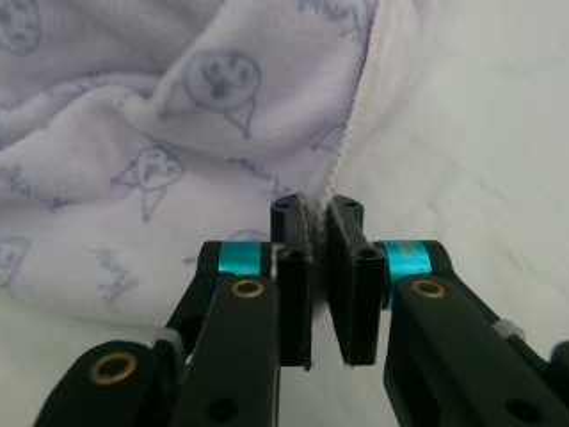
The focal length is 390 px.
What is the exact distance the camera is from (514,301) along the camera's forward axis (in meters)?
0.130

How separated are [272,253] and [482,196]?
0.107 meters

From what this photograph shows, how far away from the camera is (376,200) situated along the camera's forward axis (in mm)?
155

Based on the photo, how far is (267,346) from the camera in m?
0.057

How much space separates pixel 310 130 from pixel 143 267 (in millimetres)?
72

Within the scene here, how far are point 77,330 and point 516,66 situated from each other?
8.67 inches

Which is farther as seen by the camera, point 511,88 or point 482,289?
point 511,88

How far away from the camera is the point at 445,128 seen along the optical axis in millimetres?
172

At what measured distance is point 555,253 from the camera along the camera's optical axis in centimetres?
13.8

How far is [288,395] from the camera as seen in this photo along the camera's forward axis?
0.391 feet

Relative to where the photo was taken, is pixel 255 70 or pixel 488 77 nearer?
pixel 255 70

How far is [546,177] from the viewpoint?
15.5 cm

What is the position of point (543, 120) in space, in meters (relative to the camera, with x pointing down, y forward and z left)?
(-0.041, 0.171, -0.113)

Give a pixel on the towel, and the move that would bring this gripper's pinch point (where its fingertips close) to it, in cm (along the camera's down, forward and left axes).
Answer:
[164,125], offset (-3.8, 2.6, 4.9)

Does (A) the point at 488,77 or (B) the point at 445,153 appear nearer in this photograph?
(B) the point at 445,153

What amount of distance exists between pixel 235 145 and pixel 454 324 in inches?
3.82

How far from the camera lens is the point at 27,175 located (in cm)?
12.8

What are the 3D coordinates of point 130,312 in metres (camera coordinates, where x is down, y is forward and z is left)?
(0.030, 0.116, 0.047)
